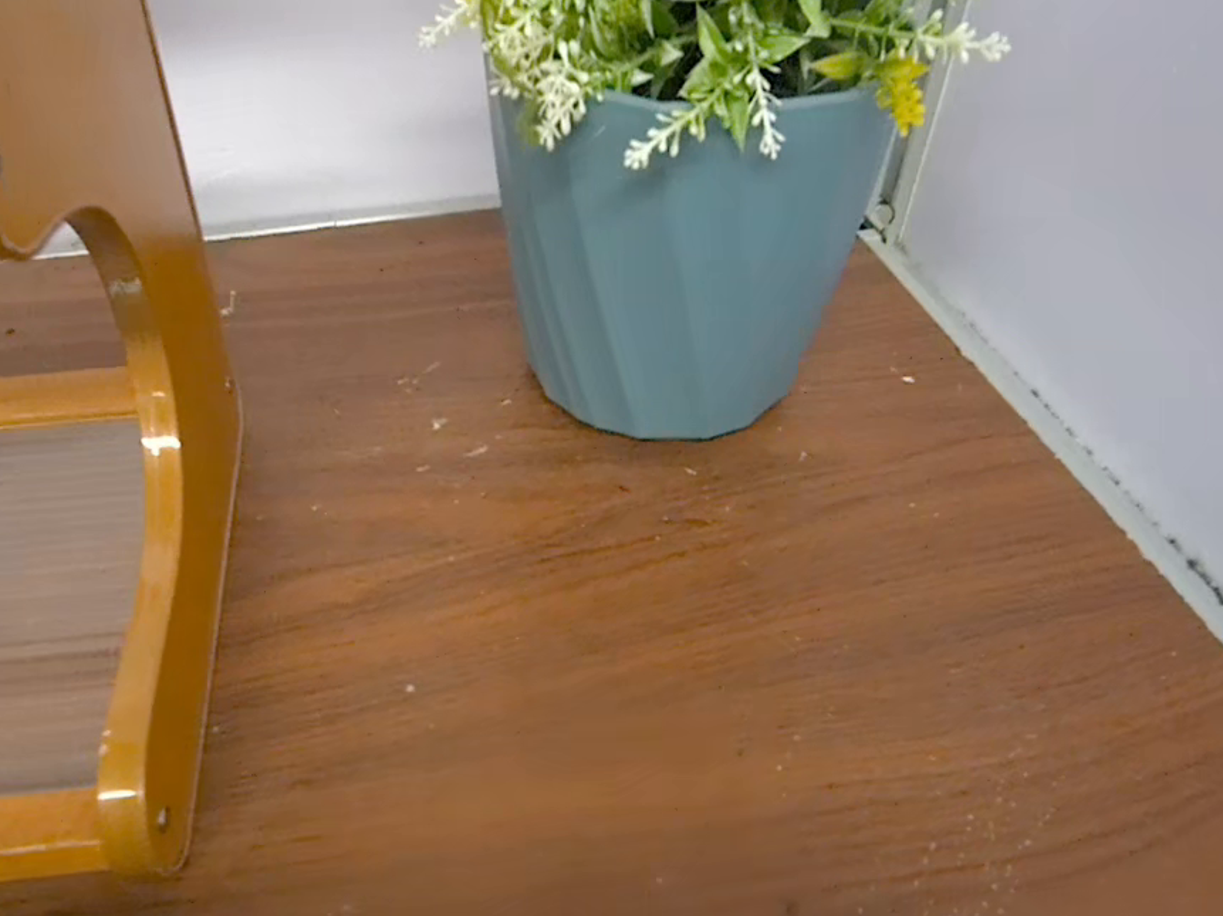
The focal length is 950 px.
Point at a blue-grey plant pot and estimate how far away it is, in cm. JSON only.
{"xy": [678, 274], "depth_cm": 30.3}
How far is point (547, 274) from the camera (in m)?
0.331
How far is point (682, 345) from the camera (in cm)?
32.5
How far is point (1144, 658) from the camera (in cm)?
29.7
